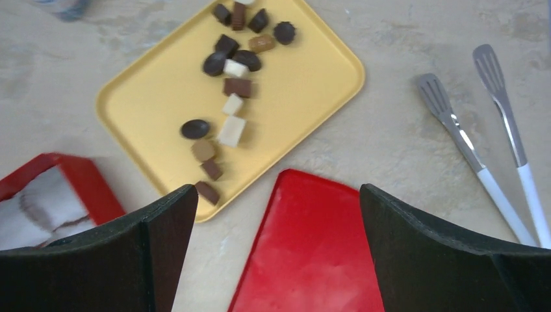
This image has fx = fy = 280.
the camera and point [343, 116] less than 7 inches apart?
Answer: No.
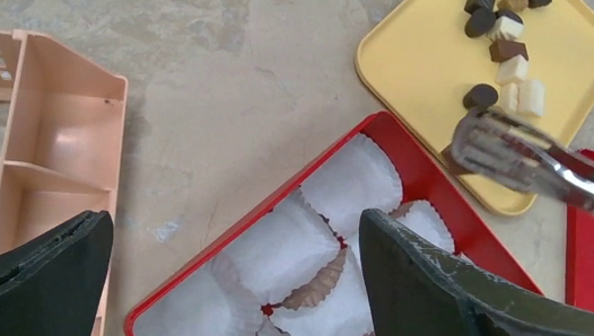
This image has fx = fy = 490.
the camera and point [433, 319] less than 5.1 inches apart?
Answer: Yes.
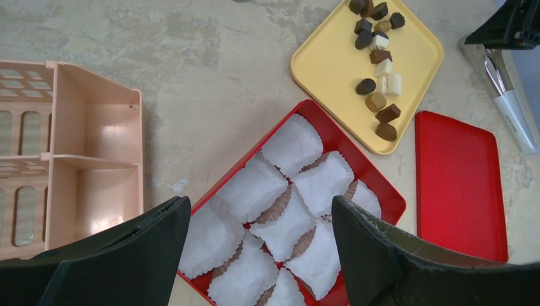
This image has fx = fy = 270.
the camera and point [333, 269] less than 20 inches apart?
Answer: Yes.
